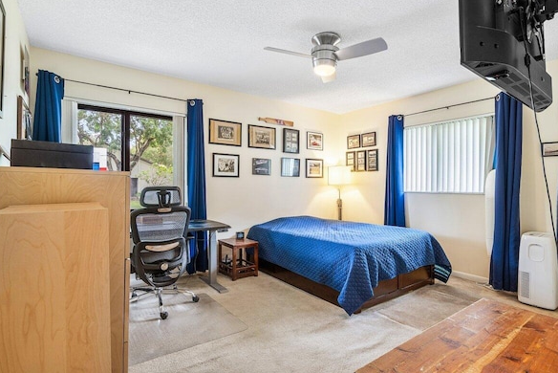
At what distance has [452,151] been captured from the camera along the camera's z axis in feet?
12.9

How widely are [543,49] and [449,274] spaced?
122 inches

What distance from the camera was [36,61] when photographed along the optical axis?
3.02 metres

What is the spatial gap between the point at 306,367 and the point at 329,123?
4243mm

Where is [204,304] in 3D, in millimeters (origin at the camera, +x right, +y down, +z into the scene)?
(-733, 1169, 2951)

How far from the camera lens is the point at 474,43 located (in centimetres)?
72

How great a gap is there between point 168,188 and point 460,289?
133 inches

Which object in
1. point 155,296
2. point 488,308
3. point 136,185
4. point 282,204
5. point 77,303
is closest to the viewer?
point 77,303

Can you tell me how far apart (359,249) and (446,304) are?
3.65 ft

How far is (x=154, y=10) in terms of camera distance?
7.57 ft

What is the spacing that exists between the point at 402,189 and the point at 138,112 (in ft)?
12.5

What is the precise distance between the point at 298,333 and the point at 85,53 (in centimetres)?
347

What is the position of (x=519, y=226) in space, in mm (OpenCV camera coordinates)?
(2645, 435, 3195)

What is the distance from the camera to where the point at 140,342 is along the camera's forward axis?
88.7 inches

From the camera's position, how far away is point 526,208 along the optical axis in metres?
3.26

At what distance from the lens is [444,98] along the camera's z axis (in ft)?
13.0

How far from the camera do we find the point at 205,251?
154 inches

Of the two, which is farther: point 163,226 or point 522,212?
point 522,212

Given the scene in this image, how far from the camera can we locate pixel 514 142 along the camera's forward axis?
320 centimetres

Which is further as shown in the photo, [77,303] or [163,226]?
[163,226]

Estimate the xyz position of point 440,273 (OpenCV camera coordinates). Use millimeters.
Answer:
(1969, 1049, 3554)

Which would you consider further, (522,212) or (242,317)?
(522,212)

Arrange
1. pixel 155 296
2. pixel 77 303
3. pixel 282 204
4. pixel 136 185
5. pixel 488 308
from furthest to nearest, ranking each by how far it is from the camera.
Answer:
1. pixel 282 204
2. pixel 136 185
3. pixel 155 296
4. pixel 488 308
5. pixel 77 303
